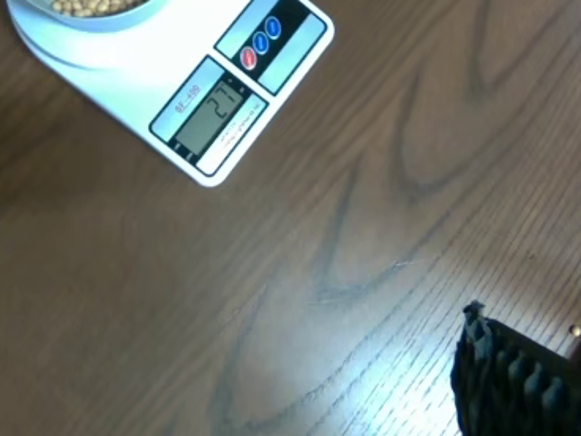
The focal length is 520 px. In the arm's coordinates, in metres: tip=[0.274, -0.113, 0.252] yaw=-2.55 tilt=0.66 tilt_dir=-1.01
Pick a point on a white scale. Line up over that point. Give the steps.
White scale: pixel (193, 75)
Going straight down, the gripper lands at: (209, 291)
Gap right in the image ≈ -0.013 m
Gap up in the image ≈ 0.146 m
Image right, in the arm's axes = (cos(yaw), sin(yaw)) = (cos(-2.55), sin(-2.55)) = (-0.830, -0.558)
Image up, in the arm's axes = (-sin(yaw), cos(yaw)) = (0.558, -0.830)
Move = gap right × image right + gap up × image up = -0.013 × (-0.830, -0.558) + 0.146 × (0.558, -0.830) = (0.092, -0.114) m
Goal = tip + move = (0.274, -0.113) + (0.092, -0.114) = (0.366, -0.227) m
Distance to move = √(0.092² + (-0.114)²) = 0.146 m
Lined up already (within 0.02 m)? 0.146 ≥ 0.02, so no
